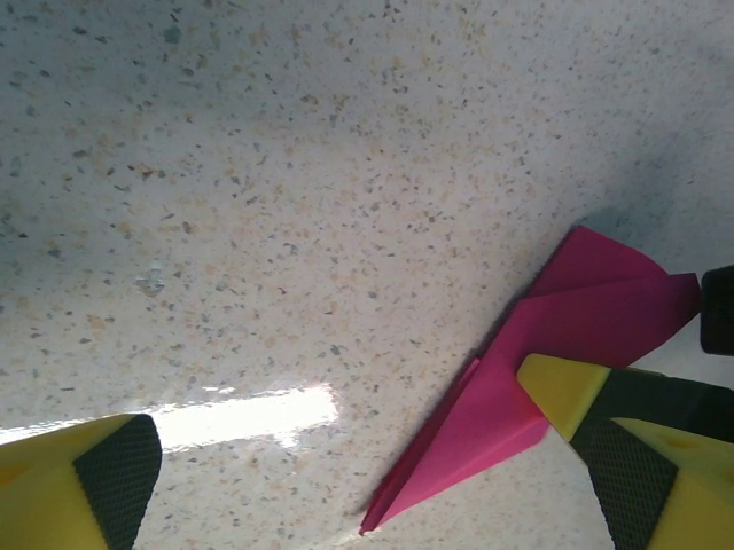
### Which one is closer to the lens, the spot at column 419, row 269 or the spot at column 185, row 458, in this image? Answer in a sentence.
The spot at column 185, row 458 is closer to the camera.

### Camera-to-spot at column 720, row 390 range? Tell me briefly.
Around 17.4 centimeters.

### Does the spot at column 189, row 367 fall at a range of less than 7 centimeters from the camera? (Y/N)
N.

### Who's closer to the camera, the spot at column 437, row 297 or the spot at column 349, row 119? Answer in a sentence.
Pretty sure it's the spot at column 349, row 119.

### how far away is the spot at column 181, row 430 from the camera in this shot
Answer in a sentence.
The depth is 15.0 centimeters.

